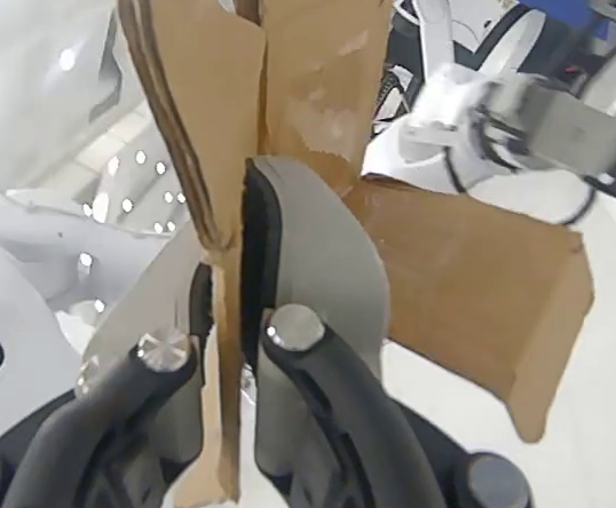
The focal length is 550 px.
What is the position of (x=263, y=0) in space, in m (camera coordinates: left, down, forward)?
(0.007, -0.053, 0.112)

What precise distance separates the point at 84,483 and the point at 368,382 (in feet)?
0.133

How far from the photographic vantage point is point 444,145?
475mm

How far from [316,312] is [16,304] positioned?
407mm

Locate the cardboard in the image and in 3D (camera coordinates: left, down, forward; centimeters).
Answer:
(218, 157), at (1.4, -1.6, 9.2)

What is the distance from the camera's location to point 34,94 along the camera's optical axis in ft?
17.708

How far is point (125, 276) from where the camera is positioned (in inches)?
24.01

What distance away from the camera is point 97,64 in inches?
236.02

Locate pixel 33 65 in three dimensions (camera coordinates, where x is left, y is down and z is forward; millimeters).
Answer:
(2731, -1928, 5178)

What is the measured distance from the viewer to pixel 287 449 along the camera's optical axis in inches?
3.68

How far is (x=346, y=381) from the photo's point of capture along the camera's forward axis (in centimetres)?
8.2

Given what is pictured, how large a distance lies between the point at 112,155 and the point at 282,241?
675.3cm

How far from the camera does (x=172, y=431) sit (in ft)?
0.280

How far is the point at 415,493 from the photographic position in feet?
0.231

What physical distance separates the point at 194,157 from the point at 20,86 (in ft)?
19.811
